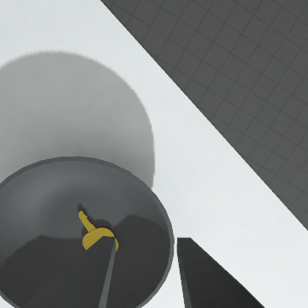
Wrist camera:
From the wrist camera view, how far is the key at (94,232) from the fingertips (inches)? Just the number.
4.2
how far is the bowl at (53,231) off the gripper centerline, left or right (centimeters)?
left: 7.5
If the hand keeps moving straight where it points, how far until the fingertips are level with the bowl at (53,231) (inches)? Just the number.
3.5
